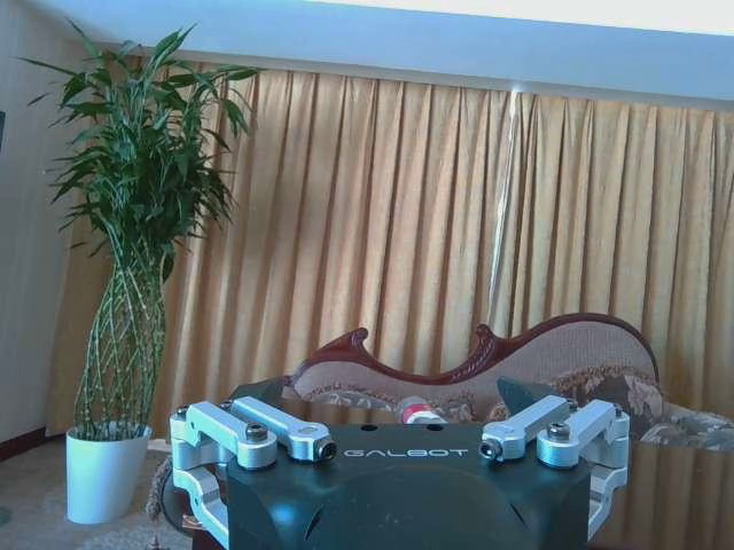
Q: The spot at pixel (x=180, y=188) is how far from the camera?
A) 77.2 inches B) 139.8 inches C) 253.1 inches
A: A
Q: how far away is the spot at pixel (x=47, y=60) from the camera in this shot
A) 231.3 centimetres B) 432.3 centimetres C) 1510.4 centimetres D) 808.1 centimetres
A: A
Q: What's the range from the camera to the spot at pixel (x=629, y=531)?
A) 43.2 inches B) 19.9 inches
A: B
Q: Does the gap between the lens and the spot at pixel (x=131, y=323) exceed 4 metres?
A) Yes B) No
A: B
